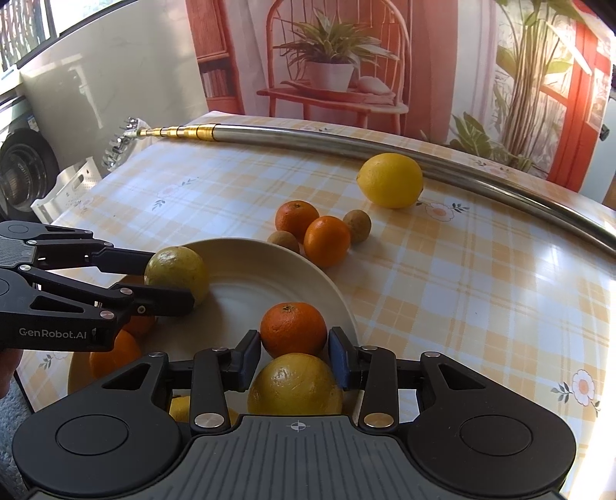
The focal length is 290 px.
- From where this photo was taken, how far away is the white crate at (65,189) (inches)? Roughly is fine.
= 32
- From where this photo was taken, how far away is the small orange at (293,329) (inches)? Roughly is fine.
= 5
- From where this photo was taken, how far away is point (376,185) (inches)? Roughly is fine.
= 10
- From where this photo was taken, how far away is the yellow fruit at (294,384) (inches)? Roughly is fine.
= 4
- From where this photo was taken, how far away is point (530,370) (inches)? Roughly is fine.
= 6
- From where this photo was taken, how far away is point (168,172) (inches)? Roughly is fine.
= 15
